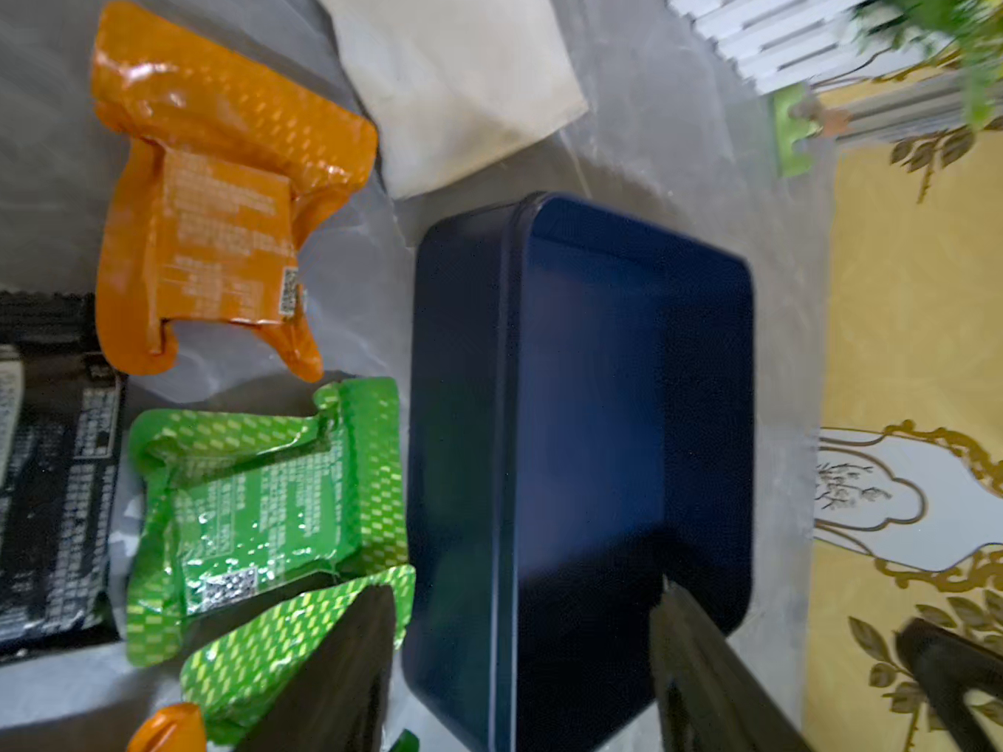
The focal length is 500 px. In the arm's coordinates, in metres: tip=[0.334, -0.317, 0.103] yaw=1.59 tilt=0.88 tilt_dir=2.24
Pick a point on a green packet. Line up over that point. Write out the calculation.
Green packet: pixel (272, 493)
Going straight down, the gripper lands at: (328, 509)
Gap right in the picture: about -0.017 m
Gap up in the picture: about 0.007 m
Picture right, in the arm's axes = (cos(yaw), sin(yaw)) = (cos(1.59), sin(1.59)) = (-0.019, 1.000)
Picture up, in the arm's axes = (-sin(yaw), cos(yaw)) = (-1.000, -0.019)
Move = gap right * picture right + gap up * picture up = -0.017 * (-0.019, 1.000) + 0.007 * (-1.000, -0.019) = (-0.007, -0.017) m
Target = tip + move = (0.334, -0.317) + (-0.007, -0.017) = (0.327, -0.334) m
Length of the move = sqrt((-0.007)^2 + (-0.017)^2) = 0.018 m
Lined up before moving (within 0.02 m)? 0.018 < 0.02, so yes
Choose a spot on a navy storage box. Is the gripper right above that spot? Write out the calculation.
Navy storage box: pixel (582, 438)
Going straight down, the gripper lands at: (328, 509)
Gap right in the picture: about 0.139 m
Gap up in the picture: about 0.001 m
Picture right, in the arm's axes = (cos(yaw), sin(yaw)) = (cos(1.59), sin(1.59)) = (-0.019, 1.000)
Picture up, in the arm's axes = (-sin(yaw), cos(yaw)) = (-1.000, -0.019)
Move = gap right * picture right + gap up * picture up = 0.139 * (-0.019, 1.000) + 0.001 * (-1.000, -0.019) = (-0.004, 0.139) m
Target = tip + move = (0.334, -0.317) + (-0.004, 0.139) = (0.330, -0.178) m
Length of the move = sqrt((-0.004)^2 + 0.139^2) = 0.139 m
Lined up (within 0.02 m)? 0.139 >= 0.02, so no
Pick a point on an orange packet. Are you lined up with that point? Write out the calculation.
Orange packet: pixel (252, 158)
Going straight down, the gripper lands at: (328, 509)
Gap right in the picture: about -0.021 m
Gap up in the picture: about 0.100 m
Picture right, in the arm's axes = (cos(yaw), sin(yaw)) = (cos(1.59), sin(1.59)) = (-0.019, 1.000)
Picture up, in the arm's axes = (-sin(yaw), cos(yaw)) = (-1.000, -0.019)
Move = gap right * picture right + gap up * picture up = -0.021 * (-0.019, 1.000) + 0.100 * (-1.000, -0.019) = (-0.100, -0.023) m
Target = tip + move = (0.334, -0.317) + (-0.100, -0.023) = (0.234, -0.340) m
Length of the move = sqrt((-0.100)^2 + (-0.023)^2) = 0.103 m
Lined up (within 0.02 m)? 0.103 >= 0.02, so no
